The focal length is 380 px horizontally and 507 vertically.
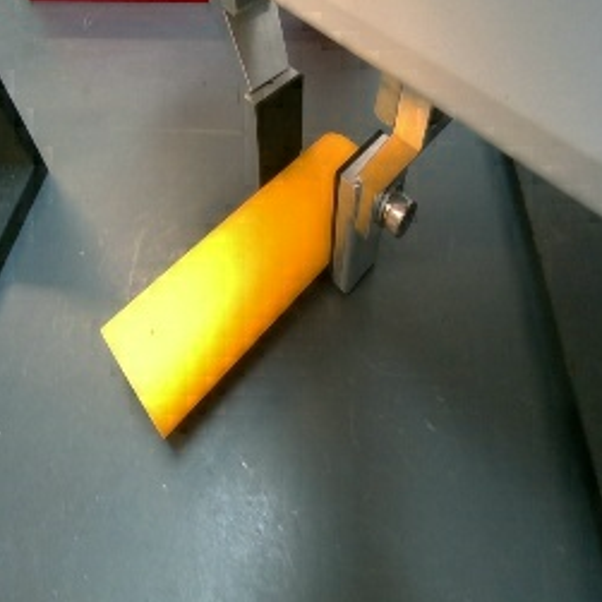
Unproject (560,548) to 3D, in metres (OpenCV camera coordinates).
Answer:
(0.072, 0.052, 0.104)

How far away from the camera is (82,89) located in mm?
195

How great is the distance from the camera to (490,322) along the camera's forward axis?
5.33 inches

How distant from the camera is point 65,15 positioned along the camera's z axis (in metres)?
0.228

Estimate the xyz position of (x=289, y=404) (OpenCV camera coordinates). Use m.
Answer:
(-0.004, 0.025, 0.122)

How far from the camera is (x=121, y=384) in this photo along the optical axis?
0.407 ft

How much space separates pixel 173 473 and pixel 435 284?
0.342ft

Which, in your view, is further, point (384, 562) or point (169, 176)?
point (169, 176)

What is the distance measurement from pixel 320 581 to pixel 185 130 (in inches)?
6.13

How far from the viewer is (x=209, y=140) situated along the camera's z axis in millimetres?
177

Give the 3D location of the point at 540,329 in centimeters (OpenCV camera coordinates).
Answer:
(8.6, 0.8, 13.4)

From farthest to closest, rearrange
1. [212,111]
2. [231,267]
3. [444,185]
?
1. [212,111]
2. [444,185]
3. [231,267]

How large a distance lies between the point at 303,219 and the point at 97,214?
91 mm

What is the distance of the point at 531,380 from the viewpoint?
0.126m

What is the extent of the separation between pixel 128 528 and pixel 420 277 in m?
0.117

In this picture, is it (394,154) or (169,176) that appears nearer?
(394,154)

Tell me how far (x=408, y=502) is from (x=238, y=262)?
3.02 inches

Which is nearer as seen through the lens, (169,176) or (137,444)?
(137,444)

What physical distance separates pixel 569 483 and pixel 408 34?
0.107m

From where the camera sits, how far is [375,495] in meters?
0.110

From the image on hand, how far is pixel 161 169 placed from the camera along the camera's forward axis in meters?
0.169

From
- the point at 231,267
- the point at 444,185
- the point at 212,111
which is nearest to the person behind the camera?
the point at 231,267

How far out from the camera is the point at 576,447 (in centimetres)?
11.6
